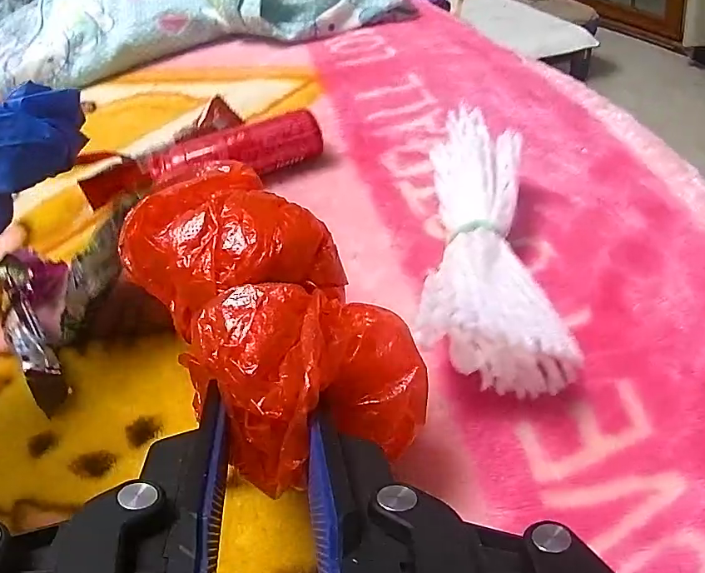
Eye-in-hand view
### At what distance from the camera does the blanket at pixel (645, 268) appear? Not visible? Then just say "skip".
Estimated at 20.4cm.

